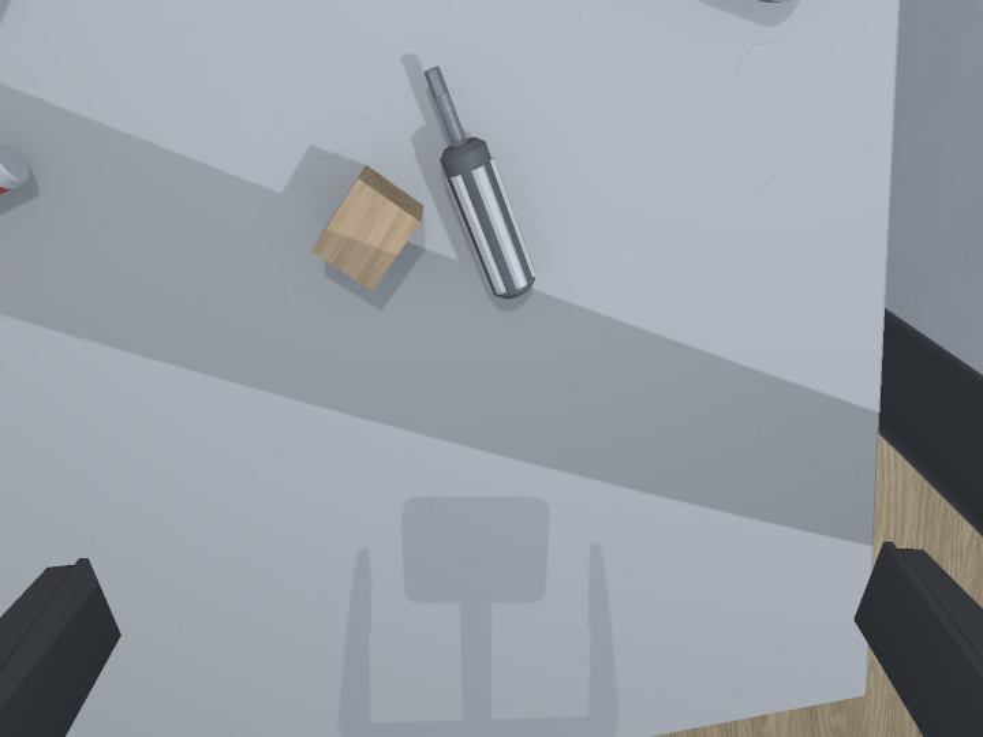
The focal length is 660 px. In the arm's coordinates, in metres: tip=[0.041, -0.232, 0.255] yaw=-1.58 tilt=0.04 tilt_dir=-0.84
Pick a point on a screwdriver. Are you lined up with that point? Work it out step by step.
Screwdriver: at (482, 202)
Where the gripper would land: (466, 200)
Gap right in the image ≈ 0.006 m
Gap up in the image ≈ -0.001 m
Image right, in the arm's axes = (cos(yaw), sin(yaw)) = (cos(-1.58), sin(-1.58)) = (-0.009, -1.000)
Image up, in the arm's axes = (-sin(yaw), cos(yaw)) = (1.000, -0.009)
Move = gap right × image right + gap up × image up = 0.006 × (-0.009, -1.000) + (-0.001) × (1.000, -0.009) = (-0.001, -0.006) m
New position = tip + move = (0.041, -0.232) + (-0.001, -0.006) = (0.040, -0.238) m
Length of the move = √((-0.001)² + (-0.006)²) = 0.006 m
Lined up (within 0.02 m)? 0.006 < 0.02, so yes
